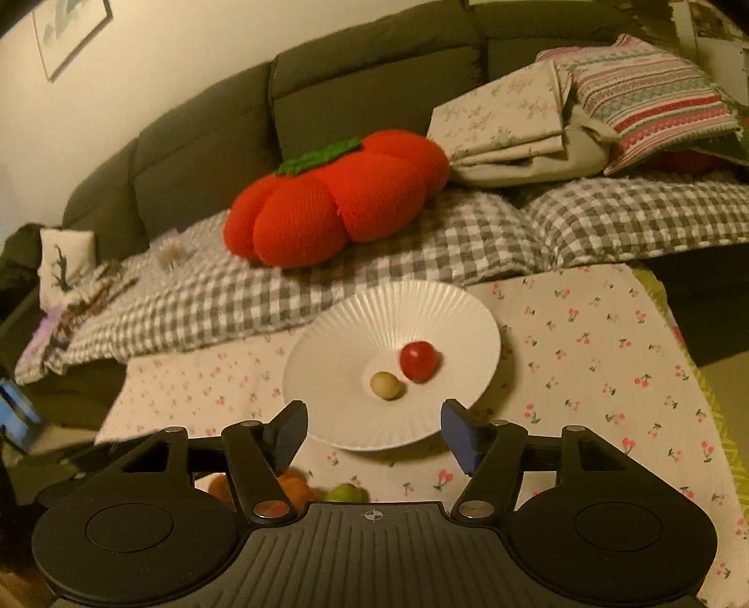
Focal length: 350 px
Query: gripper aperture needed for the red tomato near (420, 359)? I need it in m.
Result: About 0.039 m.
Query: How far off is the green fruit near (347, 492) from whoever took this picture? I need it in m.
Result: Depth: 0.248 m.
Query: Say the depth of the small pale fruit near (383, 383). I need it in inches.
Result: Its depth is about 12.7 in.
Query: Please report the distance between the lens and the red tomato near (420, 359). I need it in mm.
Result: The camera is 323 mm from the red tomato near (420, 359).
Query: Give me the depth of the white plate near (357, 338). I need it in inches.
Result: 15.2 in from the camera.
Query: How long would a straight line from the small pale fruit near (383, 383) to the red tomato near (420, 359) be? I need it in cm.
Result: Approximately 4.0 cm.
